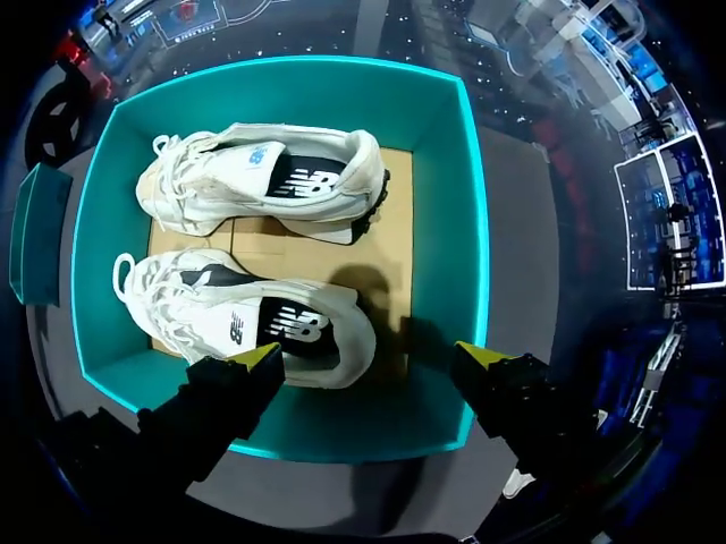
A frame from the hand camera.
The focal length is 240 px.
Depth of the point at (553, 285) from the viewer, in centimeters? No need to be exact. 31 centimeters.
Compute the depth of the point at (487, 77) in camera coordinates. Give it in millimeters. 336 millimeters.
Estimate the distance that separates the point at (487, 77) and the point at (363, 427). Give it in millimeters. 589 millimeters.
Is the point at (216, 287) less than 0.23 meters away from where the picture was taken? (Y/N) Y.
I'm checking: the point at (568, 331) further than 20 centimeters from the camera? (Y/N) Y.
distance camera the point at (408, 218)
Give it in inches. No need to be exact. 11 inches.
